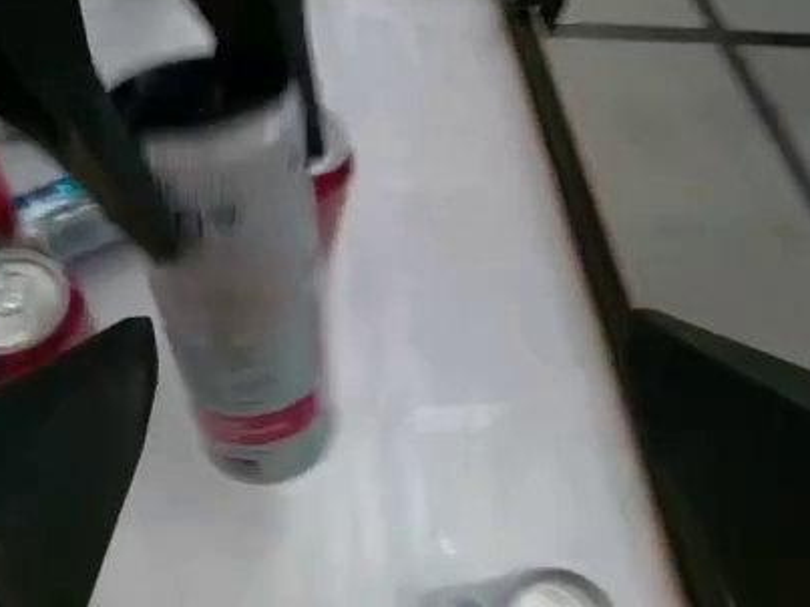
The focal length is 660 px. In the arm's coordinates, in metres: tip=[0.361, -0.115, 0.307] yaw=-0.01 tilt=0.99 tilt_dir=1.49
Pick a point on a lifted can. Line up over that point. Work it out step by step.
Lifted can: at (238, 286)
Spot straight below the gripper: (280, 601)
Error right in the picture ~ -0.029 m
Error up in the picture ~ 0.054 m
Picture right, in the arm's axes = (cos(yaw), sin(yaw)) = (cos(-0.01), sin(-0.01)) = (1.000, -0.010)
Picture up, in the arm's axes = (-sin(yaw), cos(yaw)) = (0.010, 1.000)
Move = error right * picture right + error up * picture up = -0.029 * (1.000, -0.010) + 0.054 * (0.010, 1.000) = (-0.028, 0.054) m
New position = tip + move = (0.361, -0.115) + (-0.028, 0.054) = (0.333, -0.061) m
Length of the move = sqrt((-0.028)**2 + 0.054**2) = 0.061 m
Lined up already (within 0.02 m)? 0.061 >= 0.02, so no
